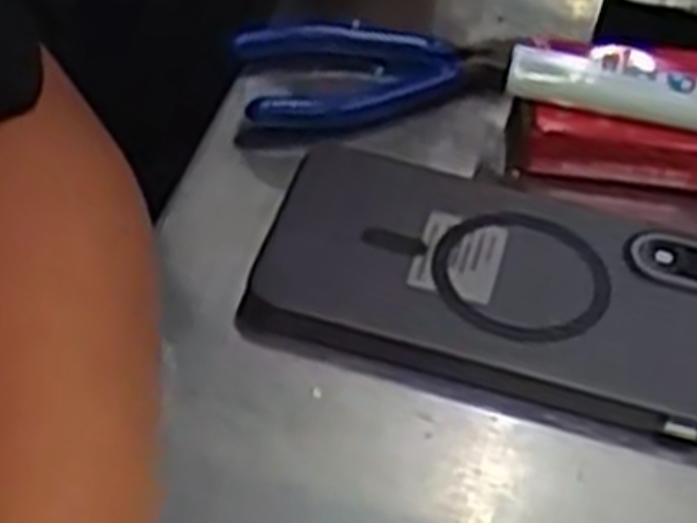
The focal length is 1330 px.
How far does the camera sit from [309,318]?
1.296ft

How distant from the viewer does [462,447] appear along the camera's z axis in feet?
1.224

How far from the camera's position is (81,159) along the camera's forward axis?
0.349 meters

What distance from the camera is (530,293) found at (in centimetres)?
40.5

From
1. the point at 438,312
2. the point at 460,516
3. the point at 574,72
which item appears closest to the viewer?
the point at 460,516

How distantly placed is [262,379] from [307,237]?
54 mm

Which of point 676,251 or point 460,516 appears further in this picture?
point 676,251

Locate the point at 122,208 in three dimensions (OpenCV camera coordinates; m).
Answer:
(-0.058, -0.014, 0.343)

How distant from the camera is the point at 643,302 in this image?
40.9 cm

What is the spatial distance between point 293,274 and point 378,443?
0.061 meters

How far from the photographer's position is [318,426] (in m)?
0.371

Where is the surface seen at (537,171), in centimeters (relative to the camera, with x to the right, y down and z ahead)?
(6.4, -3.0, 46.2)

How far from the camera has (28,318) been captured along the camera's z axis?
0.286 meters

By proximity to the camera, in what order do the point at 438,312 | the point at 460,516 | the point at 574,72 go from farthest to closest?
the point at 574,72, the point at 438,312, the point at 460,516

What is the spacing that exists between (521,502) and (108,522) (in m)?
0.145

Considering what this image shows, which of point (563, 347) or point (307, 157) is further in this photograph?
point (307, 157)

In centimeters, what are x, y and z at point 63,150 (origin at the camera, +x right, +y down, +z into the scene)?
(-7.5, -2.9, 34.6)

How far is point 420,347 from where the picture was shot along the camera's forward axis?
1.277 ft

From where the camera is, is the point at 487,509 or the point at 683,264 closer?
the point at 487,509

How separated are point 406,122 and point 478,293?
0.104 meters

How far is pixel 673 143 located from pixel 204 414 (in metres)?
0.189

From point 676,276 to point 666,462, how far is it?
2.47 inches

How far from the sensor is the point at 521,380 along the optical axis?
1.266ft
